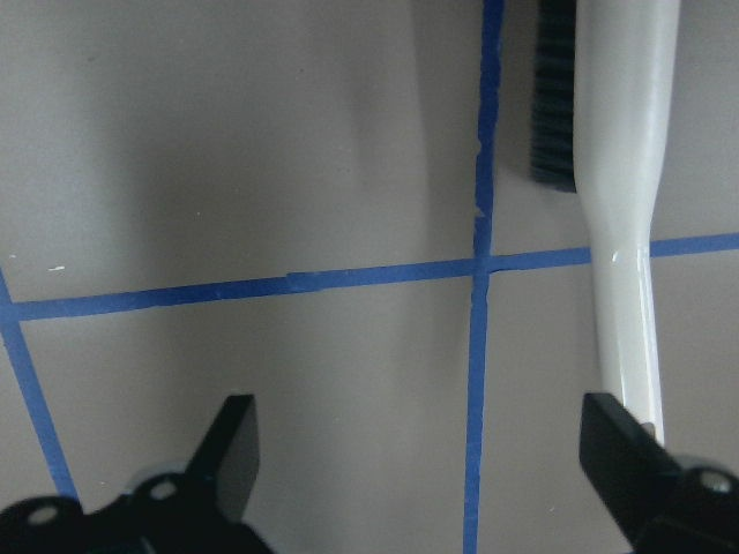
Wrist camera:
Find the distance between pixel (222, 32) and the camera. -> 9.1 in from the camera.
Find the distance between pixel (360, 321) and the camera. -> 11.6 in from the camera.
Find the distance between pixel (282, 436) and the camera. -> 12.4 in from the camera.
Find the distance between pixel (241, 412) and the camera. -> 5.0 in from the camera.
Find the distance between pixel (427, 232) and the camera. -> 11.0 in from the camera.
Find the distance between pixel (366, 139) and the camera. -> 10.1 in from the camera.
